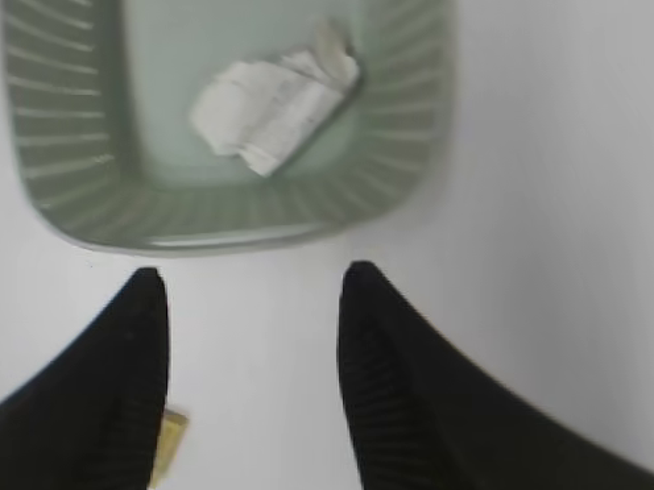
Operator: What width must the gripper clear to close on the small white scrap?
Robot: 4.4 centimeters
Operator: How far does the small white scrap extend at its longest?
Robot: 7.8 centimeters
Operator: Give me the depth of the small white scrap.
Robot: 29.1 centimeters
